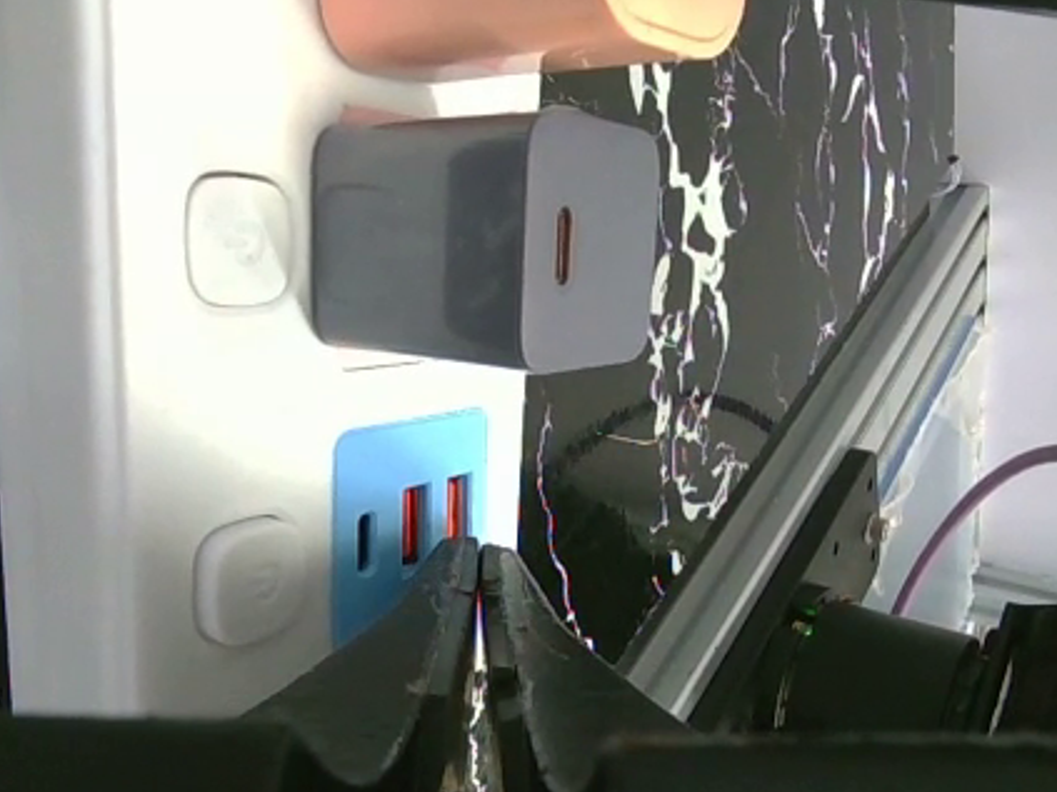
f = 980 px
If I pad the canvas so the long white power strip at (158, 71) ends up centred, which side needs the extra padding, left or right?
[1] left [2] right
1
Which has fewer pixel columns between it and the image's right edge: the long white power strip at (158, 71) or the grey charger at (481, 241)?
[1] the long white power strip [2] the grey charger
2
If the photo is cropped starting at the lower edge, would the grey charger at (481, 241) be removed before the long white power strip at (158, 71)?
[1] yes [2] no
1
